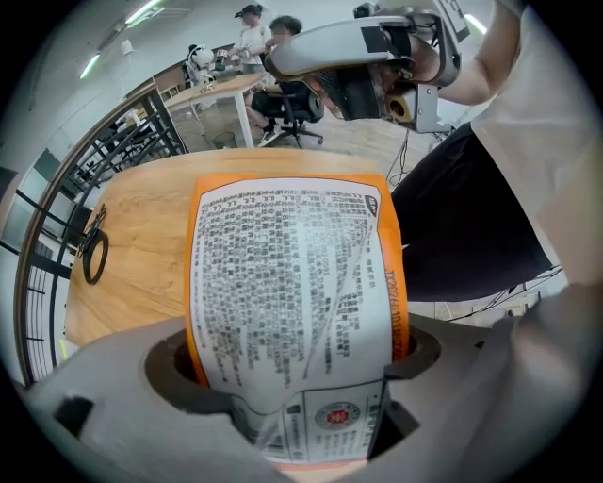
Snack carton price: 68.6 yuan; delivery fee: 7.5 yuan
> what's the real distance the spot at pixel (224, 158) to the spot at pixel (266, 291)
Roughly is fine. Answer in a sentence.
The spot at pixel (224, 158) and the spot at pixel (266, 291) sit about 354 mm from each other.
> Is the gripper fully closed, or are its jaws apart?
Its jaws are apart, with a packet between them.
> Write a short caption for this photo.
A printed orange and white packet is held up at a wooden table in a bright workroom.
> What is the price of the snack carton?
The snack carton costs 68.6 yuan.
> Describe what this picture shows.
A wide-angle view shows an orange and white packet covered in printed text between gripper jaws, with a wooden table behind it and people in the room beyond.
